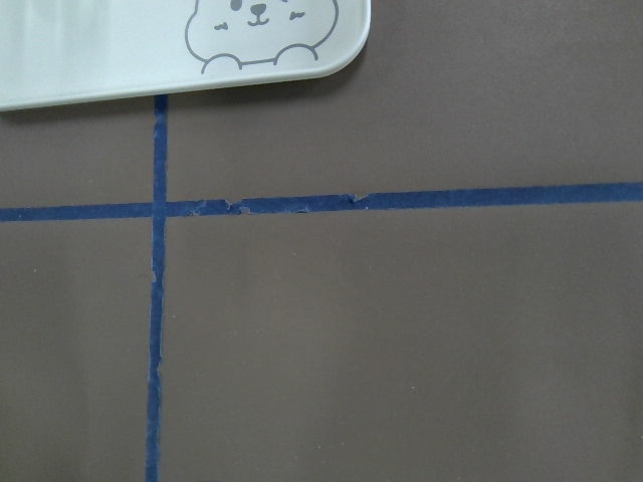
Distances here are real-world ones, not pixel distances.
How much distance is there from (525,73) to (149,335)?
0.279 m

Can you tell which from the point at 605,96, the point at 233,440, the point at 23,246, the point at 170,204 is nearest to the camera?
the point at 605,96

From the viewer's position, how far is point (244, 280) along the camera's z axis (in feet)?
0.956

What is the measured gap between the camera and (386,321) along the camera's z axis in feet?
0.880

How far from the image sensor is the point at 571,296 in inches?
9.66

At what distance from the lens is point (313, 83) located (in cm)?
28.8

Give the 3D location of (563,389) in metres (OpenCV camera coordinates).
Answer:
(0.126, 0.079, 0.244)

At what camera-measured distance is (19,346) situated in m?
0.331

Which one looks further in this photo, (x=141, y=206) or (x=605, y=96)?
(x=141, y=206)

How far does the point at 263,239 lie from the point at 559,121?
0.596 ft

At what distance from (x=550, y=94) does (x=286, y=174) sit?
156mm

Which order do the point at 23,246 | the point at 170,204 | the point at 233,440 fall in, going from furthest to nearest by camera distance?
the point at 23,246, the point at 170,204, the point at 233,440

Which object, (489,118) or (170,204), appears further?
(170,204)

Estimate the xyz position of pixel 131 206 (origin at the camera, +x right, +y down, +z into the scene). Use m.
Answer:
(-0.130, -0.023, 0.315)

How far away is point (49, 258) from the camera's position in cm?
32.9

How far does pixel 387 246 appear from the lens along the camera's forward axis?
0.271 meters

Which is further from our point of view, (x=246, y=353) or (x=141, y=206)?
(x=141, y=206)

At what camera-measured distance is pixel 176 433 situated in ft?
0.971

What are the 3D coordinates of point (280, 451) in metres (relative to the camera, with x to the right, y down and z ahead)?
(-0.025, 0.127, 0.279)

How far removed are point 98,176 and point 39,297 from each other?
0.318 ft

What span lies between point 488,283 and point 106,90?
281 mm

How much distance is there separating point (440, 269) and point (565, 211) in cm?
7.2

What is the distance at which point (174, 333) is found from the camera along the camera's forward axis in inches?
11.85
